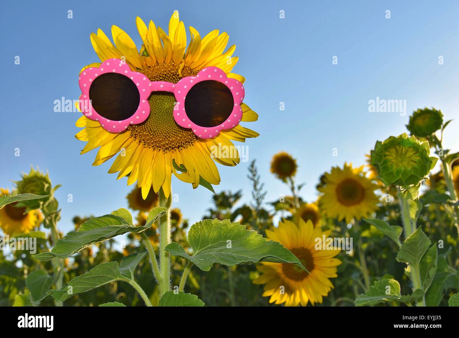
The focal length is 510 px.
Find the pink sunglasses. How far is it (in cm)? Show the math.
Location: (135, 90)
Opposite edges: (82, 93), (239, 105)
Size in pixels = sqrt((239 - 82)**2 + (105 - 93)**2) = 157 px
True size ~ 13.9 cm
Distance from the camera = focal length * true size / size in pixels = 510 * 13.9 / 157 = 45.2 cm
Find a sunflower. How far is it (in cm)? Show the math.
Location: (160, 127)
Opposite edges: (165, 194), (176, 11)
Size in pixels = sqrt((176 - 165)**2 + (194 - 11)**2) = 183 px
True size ~ 17.5 cm
Distance from the camera = focal length * true size / size in pixels = 510 * 17.5 / 183 = 48.8 cm
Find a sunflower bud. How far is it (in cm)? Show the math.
Location: (402, 160)
Opposite edges: (371, 159), (436, 162)
Size in pixels = sqrt((436 - 371)**2 + (162 - 159)**2) = 65 px
True size ~ 7.7 cm
Distance from the camera = focal length * true size / size in pixels = 510 * 7.7 / 65 = 60.4 cm
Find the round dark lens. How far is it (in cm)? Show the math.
Location: (114, 96)
Opposite edges: (91, 83), (136, 110)
Size in pixels = sqrt((136 - 91)**2 + (110 - 83)**2) = 52 px
True size ~ 4.6 cm
Distance from the camera = focal length * true size / size in pixels = 510 * 4.6 / 52 = 45.1 cm
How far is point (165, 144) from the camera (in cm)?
49.8
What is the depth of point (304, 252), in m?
0.810
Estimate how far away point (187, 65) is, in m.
0.492
